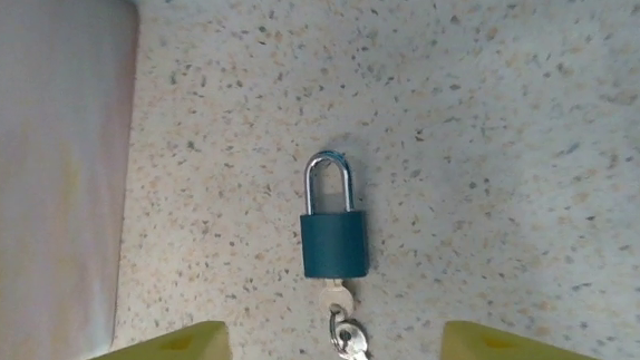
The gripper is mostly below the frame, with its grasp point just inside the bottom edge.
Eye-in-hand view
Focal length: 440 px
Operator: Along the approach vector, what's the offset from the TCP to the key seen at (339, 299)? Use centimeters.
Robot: 6.5cm
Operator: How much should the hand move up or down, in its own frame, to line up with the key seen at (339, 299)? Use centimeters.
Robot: down by 4.5cm
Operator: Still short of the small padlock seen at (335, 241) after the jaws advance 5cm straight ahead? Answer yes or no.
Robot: yes
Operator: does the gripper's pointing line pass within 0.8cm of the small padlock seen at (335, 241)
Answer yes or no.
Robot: no
